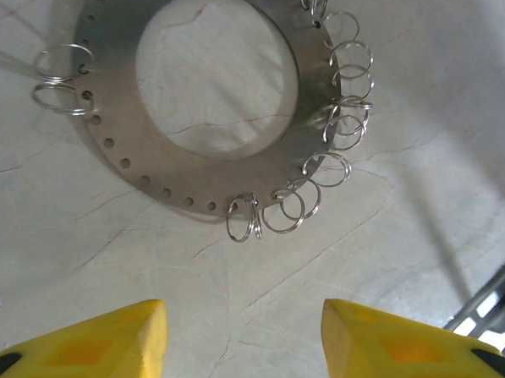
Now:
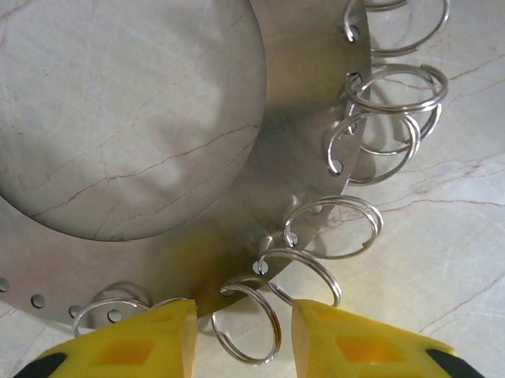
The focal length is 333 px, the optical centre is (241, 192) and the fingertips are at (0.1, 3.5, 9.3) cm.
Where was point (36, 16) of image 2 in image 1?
[186, 31]
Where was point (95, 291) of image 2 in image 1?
[202, 189]
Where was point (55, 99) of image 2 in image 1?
[185, 74]
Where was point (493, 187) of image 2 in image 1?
[377, 167]
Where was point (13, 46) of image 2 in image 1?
[169, 42]
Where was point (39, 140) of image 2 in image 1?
[171, 94]
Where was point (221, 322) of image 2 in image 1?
[268, 213]
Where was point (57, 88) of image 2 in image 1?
[188, 69]
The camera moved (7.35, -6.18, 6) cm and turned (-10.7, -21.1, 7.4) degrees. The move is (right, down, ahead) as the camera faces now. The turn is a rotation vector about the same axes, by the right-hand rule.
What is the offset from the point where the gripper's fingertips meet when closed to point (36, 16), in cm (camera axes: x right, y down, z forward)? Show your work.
Same point in image 1: (186, 31)
Lens distortion: small
Without the rotation = (186, 31) rotated by (10.7, 21.1, -7.4) degrees = (284, -52)
Parallax in x = 284 - 36 = 248 px
Pixels from centre = 284 - 241 = 43 px
Depth = (focal length · move right - pixels from centre · move ahead) / parallax = (333 · 7.35 - 43 · 6) / 248 = (2447.55 - 258) / 248 = 2189.55 / 248 = 8.8 cm
Right of the camera = (x - centre x) · depth / focal length = (36 - 241) · 8.8 / 333 = -5.4 cm
Down from the camera = (y - centre y) · depth / focal length = (16 - 192) · 8.8 / 333 = -4.7 cm
From the fingertips = (right, down, depth) - fingertips = (-5.4, -4.7, 8.8) - (0.1, 3.5, 9.3) = (-5.5, -8.2, -0.5) cm
If I closed now, would that point be between the fingertips? no
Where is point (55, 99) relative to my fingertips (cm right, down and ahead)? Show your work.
Same point in image 1: (185, 74)
Lens distortion: small
Without the rotation = (185, 74) rotated by (10.7, 21.1, -7.4) degrees = (289, -1)
Parallax in x = 289 - 55 = 234 px
Pixels from centre = 289 - 241 = 48 px
Depth = (focal length · move right - pixels from centre · move ahead) / parallax = (333 · 7.35 - 48 · 6) / 234 = (2447.55 - 288) / 234 = 2159.55 / 234 = 9.2 cm
Right of the camera = (x - centre x) · depth / focal length = (55 - 241) · 9.2 / 333 = -5.1 cm
Down from the camera = (y - centre y) · depth / focal length = (99 - 192) · 9.2 / 333 = -2.6 cm
From the fingertips = (right, down, depth) - fingertips = (-5.1, -2.6, 9.2) - (0.1, 3.5, 9.3) = (-5.2, -6.1, -0.1) cm
If I closed now, would that point be between the fingertips? no
